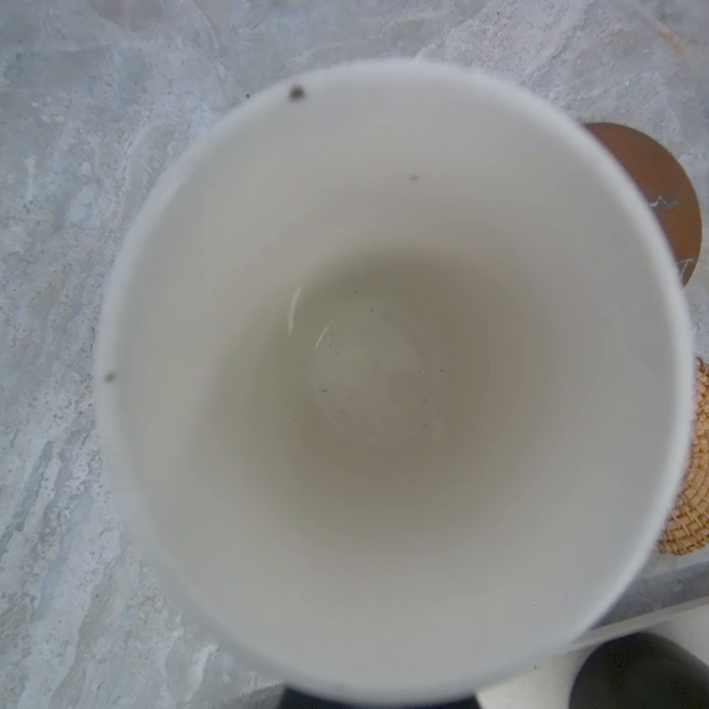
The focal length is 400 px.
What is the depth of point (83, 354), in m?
0.21
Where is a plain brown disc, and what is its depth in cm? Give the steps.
Location: (660, 178)
Edge pixels: (620, 125), (699, 252)
Apparent size = √((699 - 620)² + (252 - 125)²) = 150 px
True size ≈ 8.3 cm
Depth = focal length × true size / apparent size = 400 × 8.3 / 150 = 22.1 cm
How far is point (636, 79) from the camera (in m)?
0.25
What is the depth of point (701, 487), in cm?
21.9
